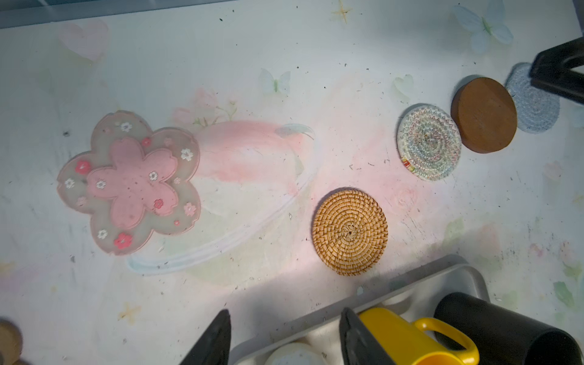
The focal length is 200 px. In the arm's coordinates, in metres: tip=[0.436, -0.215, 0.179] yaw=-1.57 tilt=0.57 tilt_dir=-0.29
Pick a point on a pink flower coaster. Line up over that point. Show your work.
Pink flower coaster: pixel (124, 183)
Where the gripper would land: (262, 245)
Offset right in the image ≈ -0.160 m
Offset up in the image ≈ 0.073 m
Image right, in the arm's axes = (cos(yaw), sin(yaw)) = (cos(-1.57), sin(-1.57)) = (0.001, -1.000)
Image up, in the arm's axes = (-sin(yaw), cos(yaw)) = (1.000, 0.001)
Move = offset right × image right + offset up × image up = -0.160 × (0.001, -1.000) + 0.073 × (1.000, 0.001) = (0.073, 0.160) m
Target = tip + move = (0.436, -0.215) + (0.073, 0.160) = (0.509, -0.055) m
Length of the move = √(0.073² + 0.160²) = 0.176 m
Lined up already (within 0.02 m)? 0.176 ≥ 0.02, so no
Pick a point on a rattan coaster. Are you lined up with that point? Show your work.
Rattan coaster: pixel (349, 224)
Where the gripper would land: (262, 245)
Offset right in the image ≈ 0.118 m
Offset up in the image ≈ 0.022 m
Image right, in the arm's axes = (cos(yaw), sin(yaw)) = (cos(-1.57), sin(-1.57)) = (0.001, -1.000)
Image up, in the arm's axes = (-sin(yaw), cos(yaw)) = (1.000, 0.001)
Move = offset right × image right + offset up × image up = 0.118 × (0.001, -1.000) + 0.022 × (1.000, 0.001) = (0.022, -0.118) m
Target = tip + move = (0.436, -0.215) + (0.022, -0.118) = (0.458, -0.333) m
Length of the move = √(0.022² + (-0.118)²) = 0.120 m
Lined up (within 0.02 m)? 0.120 ≥ 0.02, so no
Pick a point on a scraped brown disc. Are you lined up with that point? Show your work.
Scraped brown disc: pixel (483, 112)
Where the gripper would land: (262, 245)
Offset right in the image ≈ 0.337 m
Offset up in the image ≈ 0.181 m
Image right, in the arm's axes = (cos(yaw), sin(yaw)) = (cos(-1.57), sin(-1.57)) = (0.001, -1.000)
Image up, in the arm's axes = (-sin(yaw), cos(yaw)) = (1.000, 0.001)
Move = offset right × image right + offset up × image up = 0.337 × (0.001, -1.000) + 0.181 × (1.000, 0.001) = (0.181, -0.337) m
Target = tip + move = (0.436, -0.215) + (0.181, -0.337) = (0.617, -0.552) m
Length of the move = √(0.181² + (-0.337)²) = 0.383 m
Lined up (within 0.02 m)? 0.383 ≥ 0.02, so no
